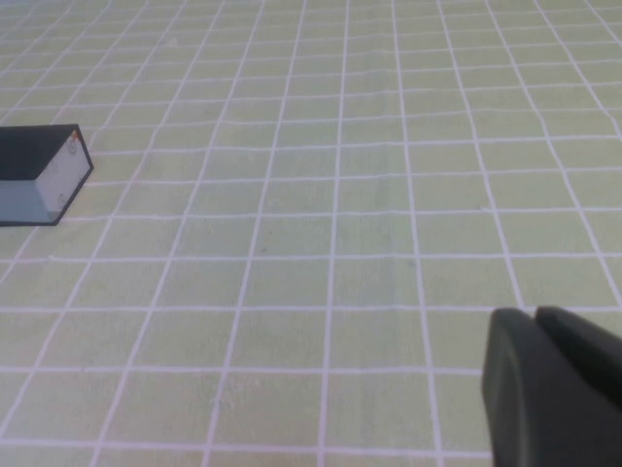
- Judging from the image, how far is the point at (328, 58) from the point at (40, 179) (m)?
- 0.283 m.
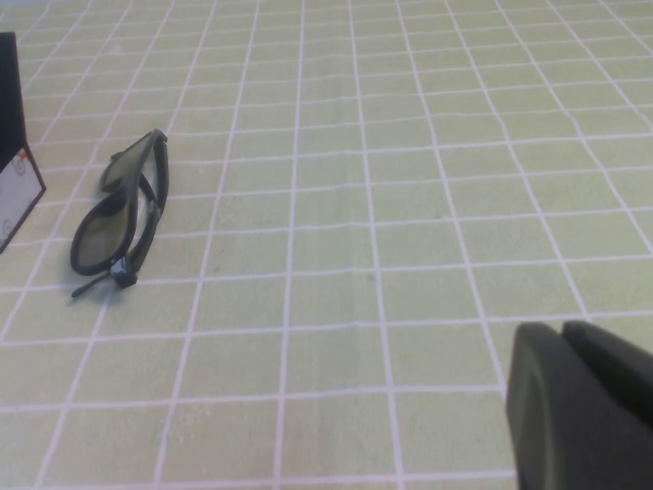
- Judging from the image, how far is the point at (119, 102) from the point at (128, 396) (m)?
- 0.298 m.
